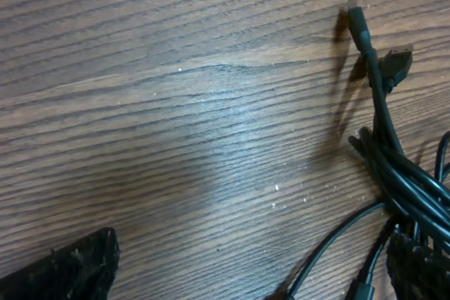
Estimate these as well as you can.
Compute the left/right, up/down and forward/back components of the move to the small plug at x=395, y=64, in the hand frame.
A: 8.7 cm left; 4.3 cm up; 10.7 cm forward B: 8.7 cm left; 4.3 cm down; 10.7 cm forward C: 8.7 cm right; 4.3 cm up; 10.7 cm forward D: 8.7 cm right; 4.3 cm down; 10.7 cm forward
C: 8.7 cm right; 4.3 cm up; 10.7 cm forward
